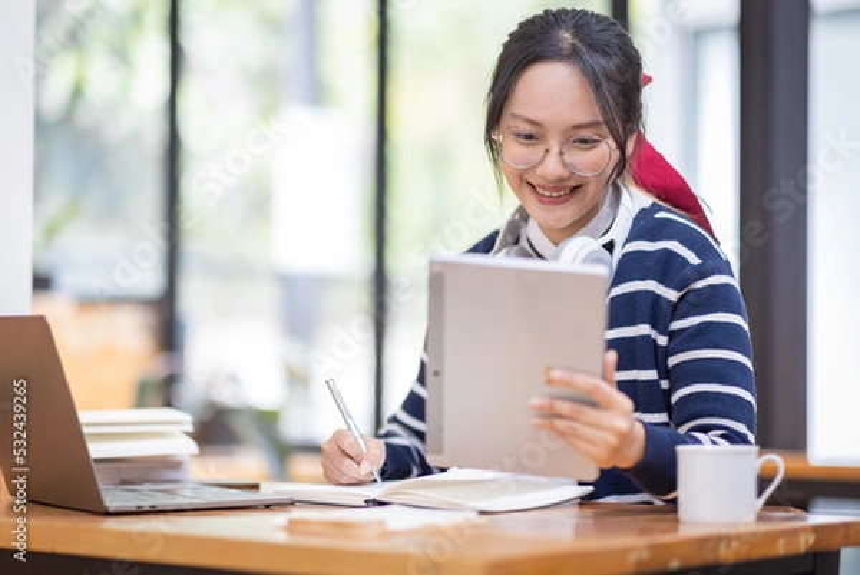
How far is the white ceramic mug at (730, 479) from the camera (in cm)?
239.0
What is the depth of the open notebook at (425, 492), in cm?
257.6
